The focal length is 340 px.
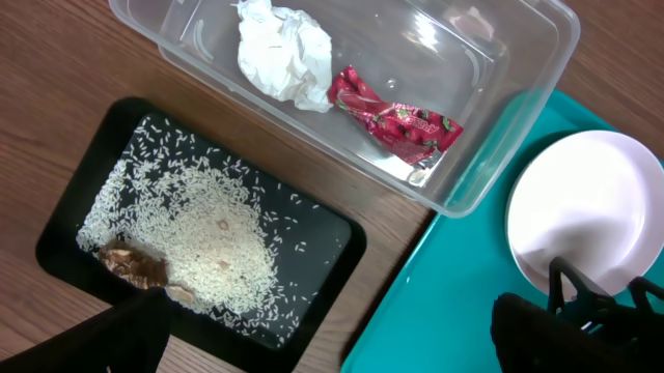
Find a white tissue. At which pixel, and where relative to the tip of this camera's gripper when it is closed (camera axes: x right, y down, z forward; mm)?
[277,52], offset (-50, -156, 208)

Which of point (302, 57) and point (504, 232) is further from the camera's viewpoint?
point (504, 232)

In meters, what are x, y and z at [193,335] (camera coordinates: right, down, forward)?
(-0.151, 0.159, 0.359)

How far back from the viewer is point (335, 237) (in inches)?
14.31

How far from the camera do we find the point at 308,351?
0.376 meters

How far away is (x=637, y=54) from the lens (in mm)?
369

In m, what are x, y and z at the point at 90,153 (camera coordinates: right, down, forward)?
(-0.242, -0.034, 0.333)

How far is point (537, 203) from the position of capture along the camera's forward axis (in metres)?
0.369

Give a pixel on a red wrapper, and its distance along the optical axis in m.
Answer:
(399,118), 0.316 m

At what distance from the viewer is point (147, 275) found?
0.341 metres

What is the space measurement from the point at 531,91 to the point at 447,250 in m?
0.181

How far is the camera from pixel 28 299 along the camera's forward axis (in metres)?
0.350

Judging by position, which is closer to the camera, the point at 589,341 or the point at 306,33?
the point at 589,341

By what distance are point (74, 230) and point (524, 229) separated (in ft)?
1.567

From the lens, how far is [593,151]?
1.195 ft

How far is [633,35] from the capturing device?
0.367m

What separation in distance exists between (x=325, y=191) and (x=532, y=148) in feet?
0.762

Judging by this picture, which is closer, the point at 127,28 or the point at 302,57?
the point at 302,57

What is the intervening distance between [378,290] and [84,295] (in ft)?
1.028
